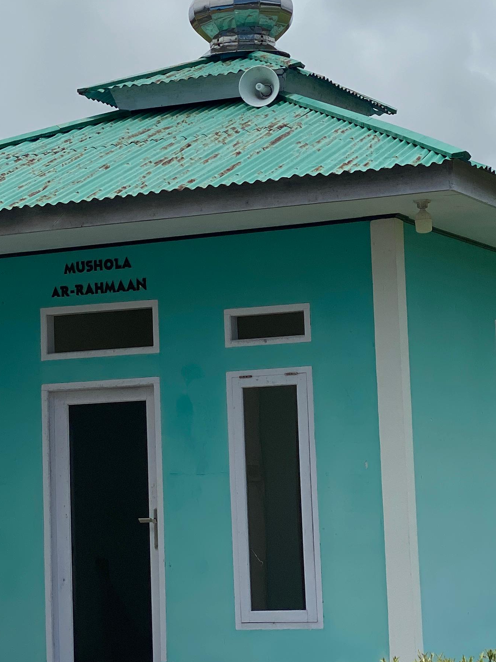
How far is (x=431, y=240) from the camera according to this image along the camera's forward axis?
38.8 feet

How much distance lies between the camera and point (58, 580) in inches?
476

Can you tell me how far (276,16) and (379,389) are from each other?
4.69 meters

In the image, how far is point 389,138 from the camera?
10.8 meters

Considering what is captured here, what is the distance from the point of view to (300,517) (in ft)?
37.4

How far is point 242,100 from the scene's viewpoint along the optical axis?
13103 millimetres

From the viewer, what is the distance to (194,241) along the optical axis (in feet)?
38.6

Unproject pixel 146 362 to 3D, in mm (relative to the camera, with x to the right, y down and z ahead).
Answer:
(-748, 231, 11844)

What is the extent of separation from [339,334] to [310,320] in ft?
0.81

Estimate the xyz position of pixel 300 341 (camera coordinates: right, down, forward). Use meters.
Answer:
(0.37, 0.07, 11.43)

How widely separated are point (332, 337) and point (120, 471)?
6.44ft

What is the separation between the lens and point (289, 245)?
37.7ft

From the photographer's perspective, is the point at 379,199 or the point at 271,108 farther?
the point at 271,108

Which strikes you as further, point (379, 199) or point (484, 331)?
point (484, 331)

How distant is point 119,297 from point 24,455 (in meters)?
1.41

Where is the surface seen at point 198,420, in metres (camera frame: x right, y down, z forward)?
(-0.36, 0.65, 11.67)

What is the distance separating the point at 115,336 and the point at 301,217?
1795 mm

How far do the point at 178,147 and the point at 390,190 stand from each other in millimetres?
2433

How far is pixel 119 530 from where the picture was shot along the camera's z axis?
12031 millimetres

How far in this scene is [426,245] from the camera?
38.5 feet
